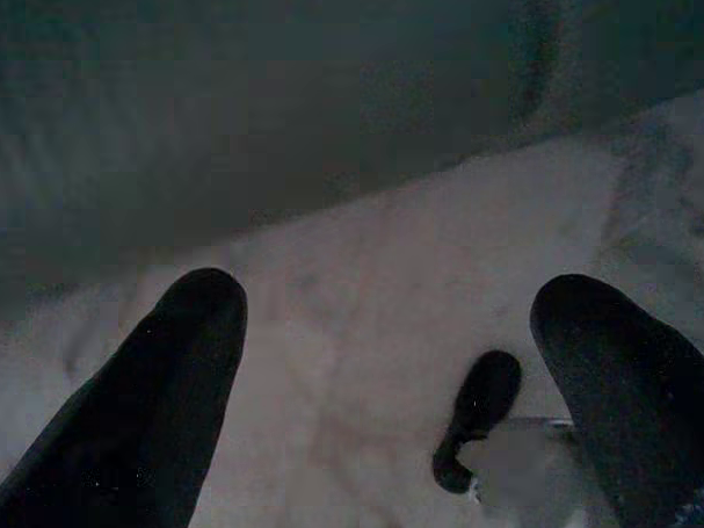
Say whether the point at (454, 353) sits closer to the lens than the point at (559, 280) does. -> no
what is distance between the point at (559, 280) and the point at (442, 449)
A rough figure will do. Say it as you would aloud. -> fifty-nine centimetres
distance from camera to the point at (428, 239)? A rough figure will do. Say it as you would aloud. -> sixty-seven centimetres
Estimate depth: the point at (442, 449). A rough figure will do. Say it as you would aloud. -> sixty-three centimetres
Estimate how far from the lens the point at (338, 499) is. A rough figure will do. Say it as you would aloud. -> sixty-five centimetres
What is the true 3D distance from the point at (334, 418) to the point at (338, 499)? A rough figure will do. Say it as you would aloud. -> eleven centimetres
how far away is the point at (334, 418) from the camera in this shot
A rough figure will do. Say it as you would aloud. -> sixty-six centimetres
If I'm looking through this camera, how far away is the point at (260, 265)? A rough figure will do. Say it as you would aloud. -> seventy centimetres
